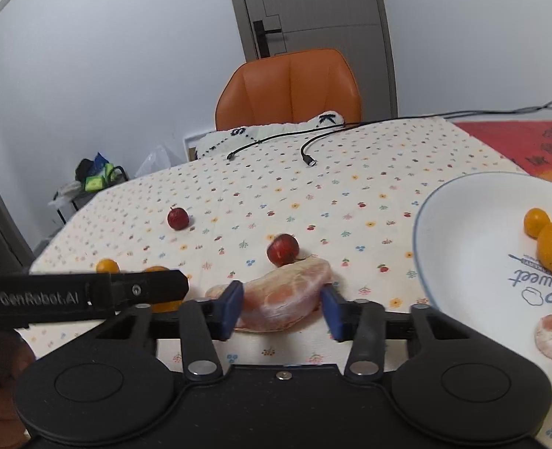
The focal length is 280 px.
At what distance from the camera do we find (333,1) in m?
1.197

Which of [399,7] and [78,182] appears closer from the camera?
[399,7]

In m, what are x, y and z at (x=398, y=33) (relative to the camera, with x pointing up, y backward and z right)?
(1.096, -1.188, 0.697)

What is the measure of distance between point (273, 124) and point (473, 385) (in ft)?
2.731

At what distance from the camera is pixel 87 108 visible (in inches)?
57.01

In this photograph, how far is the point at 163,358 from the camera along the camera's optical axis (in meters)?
0.161

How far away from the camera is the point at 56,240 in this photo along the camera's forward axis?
363mm

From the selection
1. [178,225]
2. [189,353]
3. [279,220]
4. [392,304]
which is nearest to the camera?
[189,353]

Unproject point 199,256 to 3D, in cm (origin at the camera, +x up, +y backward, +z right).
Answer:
(-2.9, -24.7, -7.0)

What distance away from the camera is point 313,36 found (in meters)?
1.327

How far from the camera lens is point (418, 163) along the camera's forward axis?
1.005 ft

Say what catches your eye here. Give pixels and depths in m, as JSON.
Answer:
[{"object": "peeled citrus segment", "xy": [287, 296], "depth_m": 0.136}, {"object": "white plate", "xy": [420, 236], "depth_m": 0.150}]

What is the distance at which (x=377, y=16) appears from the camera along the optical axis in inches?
48.85

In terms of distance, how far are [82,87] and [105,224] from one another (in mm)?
1729

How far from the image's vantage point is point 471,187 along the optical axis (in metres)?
0.185

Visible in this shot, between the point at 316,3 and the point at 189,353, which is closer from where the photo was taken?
the point at 189,353

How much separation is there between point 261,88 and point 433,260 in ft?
2.761

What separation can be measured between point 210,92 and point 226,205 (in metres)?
1.459
